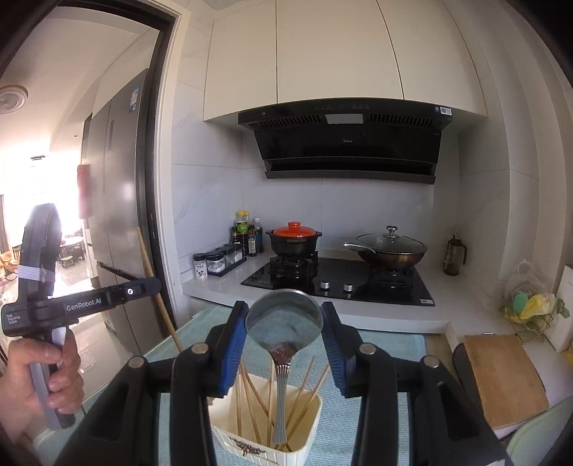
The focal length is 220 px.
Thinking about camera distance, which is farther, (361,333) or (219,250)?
(219,250)

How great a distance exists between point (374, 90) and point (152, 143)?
84.4cm

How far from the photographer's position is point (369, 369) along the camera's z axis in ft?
0.21

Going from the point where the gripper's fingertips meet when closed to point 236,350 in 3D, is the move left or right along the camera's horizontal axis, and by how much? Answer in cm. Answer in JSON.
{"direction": "left", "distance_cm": 2.2}

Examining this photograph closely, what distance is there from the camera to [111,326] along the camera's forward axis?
4.560 feet

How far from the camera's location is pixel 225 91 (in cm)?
78.4

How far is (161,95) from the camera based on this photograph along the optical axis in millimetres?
605

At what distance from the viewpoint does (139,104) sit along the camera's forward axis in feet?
2.19

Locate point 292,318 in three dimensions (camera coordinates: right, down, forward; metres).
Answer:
(0.005, 0.036, 0.109)

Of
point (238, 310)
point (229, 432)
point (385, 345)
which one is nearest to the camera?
point (238, 310)

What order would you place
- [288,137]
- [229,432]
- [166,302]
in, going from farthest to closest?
[288,137]
[166,302]
[229,432]

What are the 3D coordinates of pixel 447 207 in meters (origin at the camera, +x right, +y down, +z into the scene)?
(0.855, -0.213, 0.894)

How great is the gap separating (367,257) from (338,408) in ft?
1.85

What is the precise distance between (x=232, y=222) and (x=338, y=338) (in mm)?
1170

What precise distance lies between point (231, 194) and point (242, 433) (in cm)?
111.5

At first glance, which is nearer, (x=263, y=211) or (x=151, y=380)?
(x=151, y=380)

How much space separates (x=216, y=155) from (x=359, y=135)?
2.261 feet

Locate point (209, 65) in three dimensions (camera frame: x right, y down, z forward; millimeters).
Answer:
(-368, -916, 770)

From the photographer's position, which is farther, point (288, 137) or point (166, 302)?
point (288, 137)

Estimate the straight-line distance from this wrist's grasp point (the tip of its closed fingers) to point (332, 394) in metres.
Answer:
0.42

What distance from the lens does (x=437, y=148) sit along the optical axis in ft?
2.35

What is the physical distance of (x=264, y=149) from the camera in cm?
101.0

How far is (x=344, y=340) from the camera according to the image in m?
0.09

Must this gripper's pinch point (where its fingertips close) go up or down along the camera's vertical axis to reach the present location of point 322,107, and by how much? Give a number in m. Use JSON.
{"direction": "up", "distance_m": 0.561}

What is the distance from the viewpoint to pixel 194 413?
47 mm

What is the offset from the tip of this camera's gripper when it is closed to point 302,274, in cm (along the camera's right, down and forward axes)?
(7.9, 7.1, 77.9)

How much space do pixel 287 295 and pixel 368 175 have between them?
1.00m
